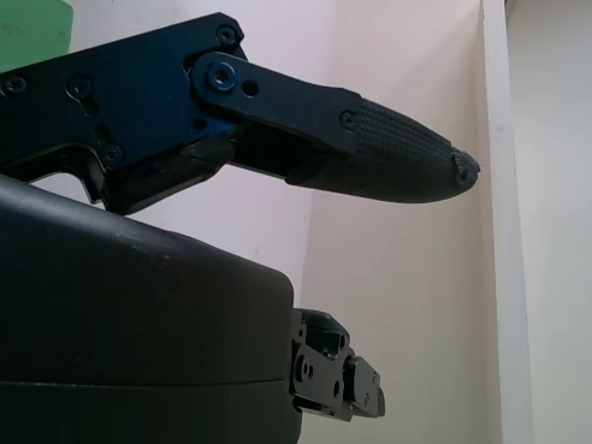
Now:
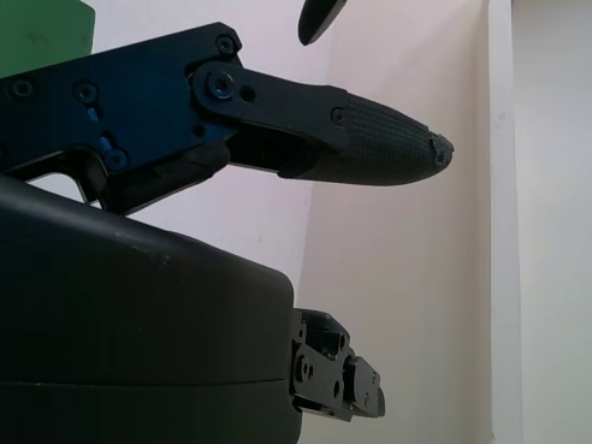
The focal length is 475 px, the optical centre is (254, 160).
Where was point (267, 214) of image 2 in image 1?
[264, 228]
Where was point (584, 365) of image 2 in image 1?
out of view
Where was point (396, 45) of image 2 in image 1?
[394, 62]
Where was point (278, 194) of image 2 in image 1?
[275, 208]
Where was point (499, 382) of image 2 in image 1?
[507, 399]
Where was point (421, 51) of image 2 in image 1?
[419, 68]
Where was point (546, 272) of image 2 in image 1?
[553, 287]
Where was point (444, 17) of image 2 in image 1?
[441, 35]
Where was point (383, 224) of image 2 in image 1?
[385, 240]
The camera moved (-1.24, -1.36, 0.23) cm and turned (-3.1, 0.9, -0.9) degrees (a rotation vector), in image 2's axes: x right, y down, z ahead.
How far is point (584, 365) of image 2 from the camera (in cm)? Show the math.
Match in image 1: out of view, so can't triangulate
Depth by eye ≈ 68.9 cm
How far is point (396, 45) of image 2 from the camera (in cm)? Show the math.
Match in image 1: (394, 62)
Lens distortion: small
With the camera's turn undone = (394, 62) rotated by (3.1, -0.9, 0.9) degrees = (389, 38)
Shift in x = 389 − 396 = -7 px, too small to triangulate
Depth by eye ≈ 93.9 cm
